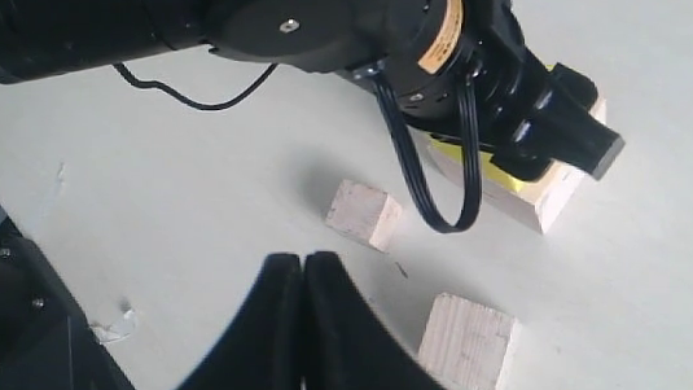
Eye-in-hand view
the small cube located at (x=468, y=347) left-right offset from the fingertips: right by 11 centimetres
wrist-cam vertical offset from the gripper's centerline to the small cube located at (x=468, y=347): down by 20 centimetres
the small cube located at (x=468, y=347) forward offset from fingertips along the tool axis: 22 centimetres
